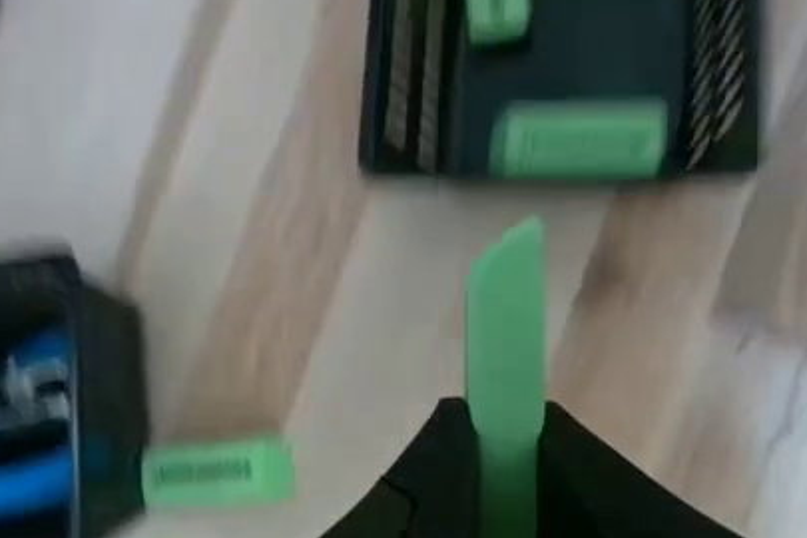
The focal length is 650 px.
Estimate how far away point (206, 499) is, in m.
0.24
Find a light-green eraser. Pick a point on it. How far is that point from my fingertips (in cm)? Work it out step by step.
Where the fingertips would meet: pixel (501, 426), depth ≈ 10.9 cm
Light-green eraser: pixel (224, 473), depth ≈ 23.9 cm
Forward = object depth − fingertip depth = 23.9 − 10.9 = 13.0 cm
Right of the fingertips ≈ -9.0 cm
Down from the fingertips ≈ 4.0 cm
Straight-line distance = √(forward² + right² + down²) = √(13.0² + (-9.0)² + 4.0²) = 16.3 cm
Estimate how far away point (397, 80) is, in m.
0.21
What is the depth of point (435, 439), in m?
0.09
